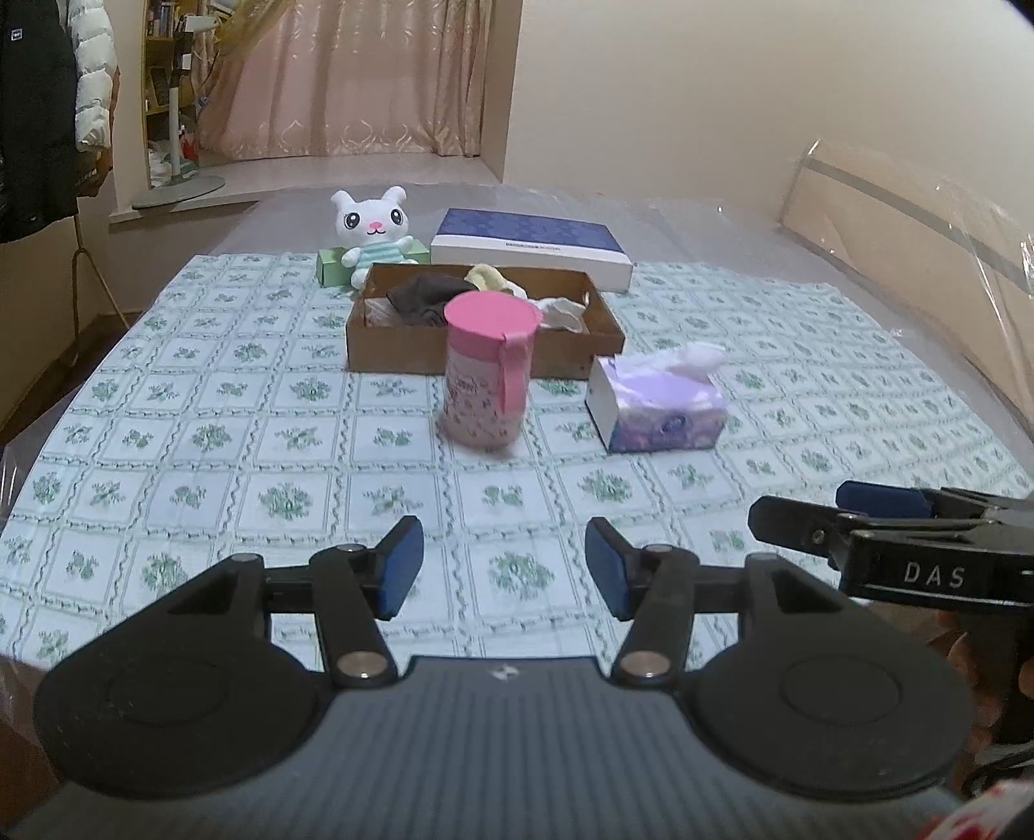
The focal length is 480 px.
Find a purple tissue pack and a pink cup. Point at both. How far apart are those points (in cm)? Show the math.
Purple tissue pack: at (644, 409), depth ≈ 47.5 cm
Pink cup: at (493, 327), depth ≈ 42.6 cm
Gap across the image ≈ 16.8 cm
Depth gap = 47.5 - 42.6 = 4.9 cm
Distance = √(gap across the image² + depth gap²) = √(16.8² + 4.9²) = 17.5 cm
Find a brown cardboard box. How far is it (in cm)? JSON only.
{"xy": [375, 348], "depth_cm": 55.5}
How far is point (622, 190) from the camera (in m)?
1.602
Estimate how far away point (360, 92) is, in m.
1.814
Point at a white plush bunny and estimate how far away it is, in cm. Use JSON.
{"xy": [371, 229], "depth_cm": 71.3}
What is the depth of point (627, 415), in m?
0.474
